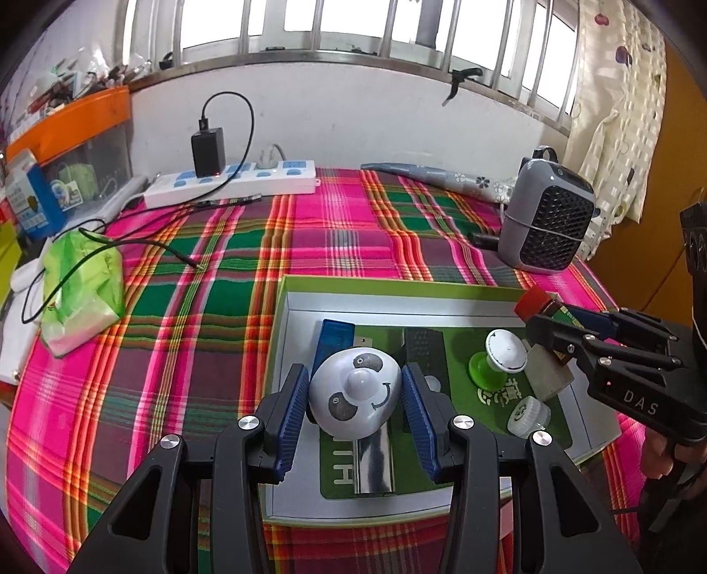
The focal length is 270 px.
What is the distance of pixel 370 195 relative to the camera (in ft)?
1.184

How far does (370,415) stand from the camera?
106 millimetres

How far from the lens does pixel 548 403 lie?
0.530 feet

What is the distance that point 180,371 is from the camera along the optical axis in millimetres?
154

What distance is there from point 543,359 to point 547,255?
157 mm

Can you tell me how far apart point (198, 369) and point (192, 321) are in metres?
0.044

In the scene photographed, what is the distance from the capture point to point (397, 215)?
328 mm

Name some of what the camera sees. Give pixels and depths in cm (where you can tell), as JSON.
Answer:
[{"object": "green tissue pack", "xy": [82, 287]}, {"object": "round white panda toy", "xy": [356, 393], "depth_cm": 10.5}, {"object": "green box", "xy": [398, 287], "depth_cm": 18.9}, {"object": "blue USB stick", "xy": [334, 342], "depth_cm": 16.6}, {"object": "black charger", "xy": [208, 152], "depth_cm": 28.8}, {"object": "black block", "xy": [424, 349], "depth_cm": 16.2}]

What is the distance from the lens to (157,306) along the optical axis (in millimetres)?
187

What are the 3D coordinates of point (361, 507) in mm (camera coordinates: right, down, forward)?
(5, 109, 112)

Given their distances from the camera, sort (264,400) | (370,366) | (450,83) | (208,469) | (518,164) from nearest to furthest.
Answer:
1. (208,469)
2. (264,400)
3. (370,366)
4. (450,83)
5. (518,164)

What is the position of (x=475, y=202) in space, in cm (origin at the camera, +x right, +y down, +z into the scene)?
(20.7, -16.4, 40.4)

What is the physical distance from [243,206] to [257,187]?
3.7 centimetres

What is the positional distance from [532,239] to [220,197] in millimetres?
383

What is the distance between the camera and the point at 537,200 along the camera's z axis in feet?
0.697

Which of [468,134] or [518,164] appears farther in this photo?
[518,164]

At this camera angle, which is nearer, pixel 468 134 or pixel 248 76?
pixel 248 76

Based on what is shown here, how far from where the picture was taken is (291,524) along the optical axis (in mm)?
87
